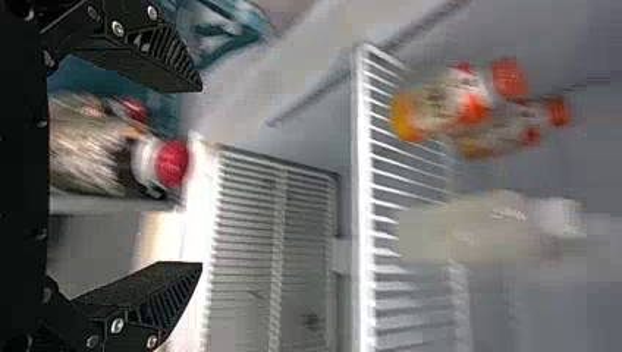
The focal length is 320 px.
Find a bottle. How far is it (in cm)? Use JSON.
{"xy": [446, 106], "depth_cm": 31.8}
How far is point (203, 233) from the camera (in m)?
0.673
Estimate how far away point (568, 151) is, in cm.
48.1
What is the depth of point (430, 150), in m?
0.439
